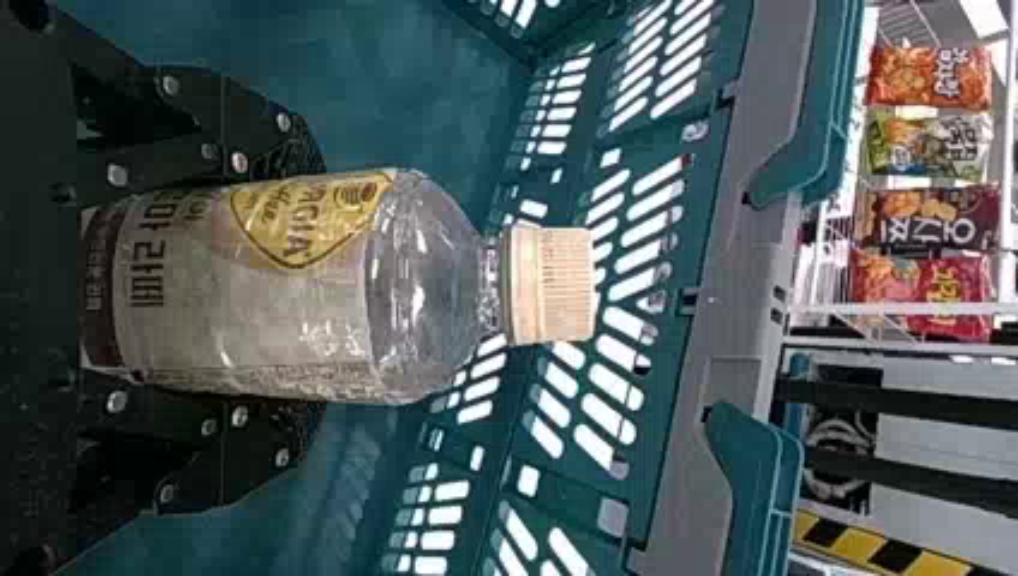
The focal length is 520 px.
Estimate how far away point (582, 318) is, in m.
0.141
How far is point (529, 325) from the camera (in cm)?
13.9
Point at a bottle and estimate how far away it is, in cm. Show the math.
Pixel: (313, 286)
Edges: (338, 176), (338, 399)
Apparent span = 399 - 176 = 223 px
Actual span ≈ 5.8 cm
Distance from the camera = focal length * actual span / apparent span = 520 * 5.8 / 223 = 13.5 cm
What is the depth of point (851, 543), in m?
1.550
